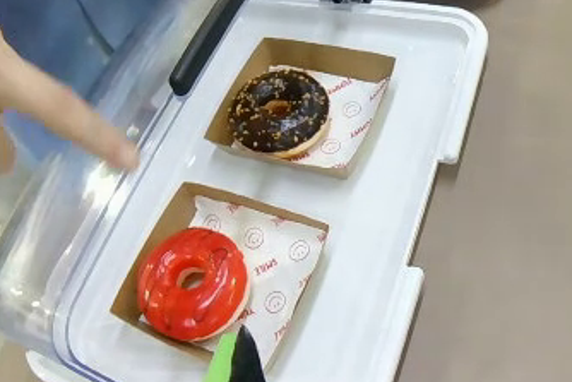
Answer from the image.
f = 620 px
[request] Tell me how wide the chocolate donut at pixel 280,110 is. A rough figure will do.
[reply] In reality, the chocolate donut at pixel 280,110 is 9 cm wide.
